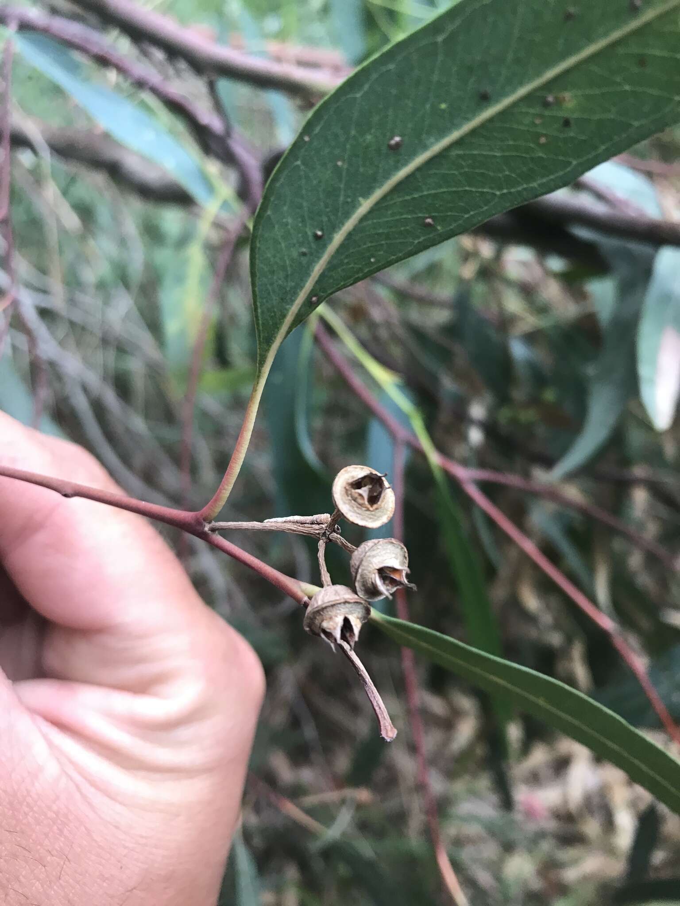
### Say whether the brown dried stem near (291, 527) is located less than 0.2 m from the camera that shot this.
Yes

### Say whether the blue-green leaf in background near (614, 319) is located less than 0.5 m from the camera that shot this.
Yes

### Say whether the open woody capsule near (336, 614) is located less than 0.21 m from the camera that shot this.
Yes

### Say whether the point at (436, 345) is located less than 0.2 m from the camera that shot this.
No

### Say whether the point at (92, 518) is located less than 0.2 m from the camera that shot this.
Yes

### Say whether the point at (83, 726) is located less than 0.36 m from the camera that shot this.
Yes

